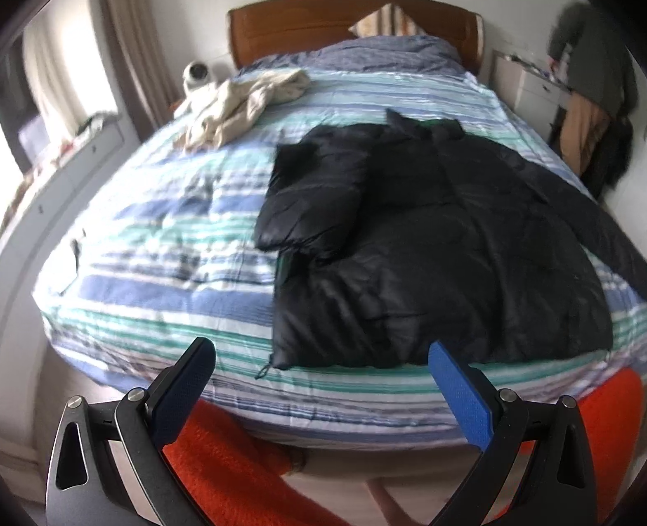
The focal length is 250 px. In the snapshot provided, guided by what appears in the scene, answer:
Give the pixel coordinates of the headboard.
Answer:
[322,27]

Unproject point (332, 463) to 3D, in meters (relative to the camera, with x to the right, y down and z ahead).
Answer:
(0.027, 0.576, 0.570)

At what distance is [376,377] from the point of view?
235mm

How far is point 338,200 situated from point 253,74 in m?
1.44

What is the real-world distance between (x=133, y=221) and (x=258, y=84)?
25.99 inches

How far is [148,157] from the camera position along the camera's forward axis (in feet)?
2.06

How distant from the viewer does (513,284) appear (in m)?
0.23

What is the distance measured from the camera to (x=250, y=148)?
54.9cm

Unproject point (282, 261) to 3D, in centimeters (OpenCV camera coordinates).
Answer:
(-4.9, -0.1, 30.1)

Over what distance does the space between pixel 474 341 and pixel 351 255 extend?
6.36 inches

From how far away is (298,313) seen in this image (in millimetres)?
240

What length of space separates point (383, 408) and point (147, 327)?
0.30m

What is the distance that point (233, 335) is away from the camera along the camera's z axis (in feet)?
0.83

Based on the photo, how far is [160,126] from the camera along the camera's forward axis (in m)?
1.55

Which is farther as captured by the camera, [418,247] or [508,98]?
[508,98]

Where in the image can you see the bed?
(166, 258)

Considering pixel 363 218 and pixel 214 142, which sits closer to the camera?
pixel 363 218

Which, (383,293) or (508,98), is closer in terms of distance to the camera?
(383,293)

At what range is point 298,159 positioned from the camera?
0.38 metres
